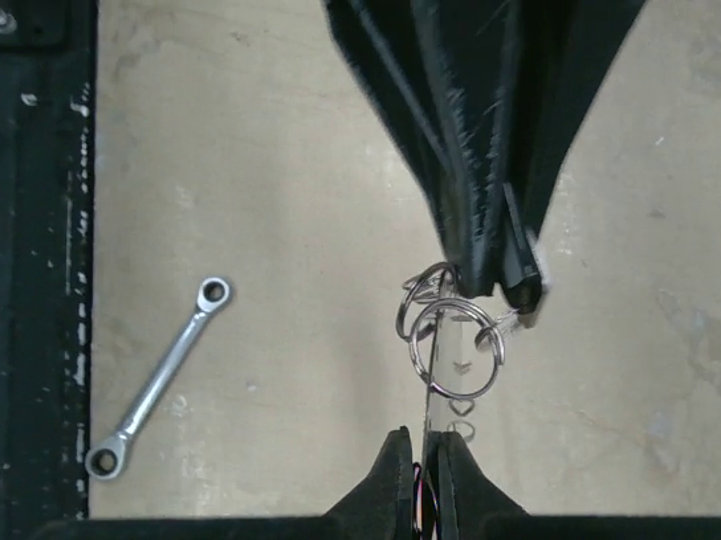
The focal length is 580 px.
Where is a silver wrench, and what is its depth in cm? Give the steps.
Position in the image: (108, 455)
Opposite edges: (95, 477), (220, 278)
Apparent size = sqrt((220 - 95)**2 + (477 - 278)**2) = 235 px
Real size ~ 13.9 cm
Depth = focal length * real size / apparent size = 580 * 13.9 / 235 = 34.3 cm
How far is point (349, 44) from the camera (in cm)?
14.0
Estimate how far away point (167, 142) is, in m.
0.371
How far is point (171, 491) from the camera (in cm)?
34.7
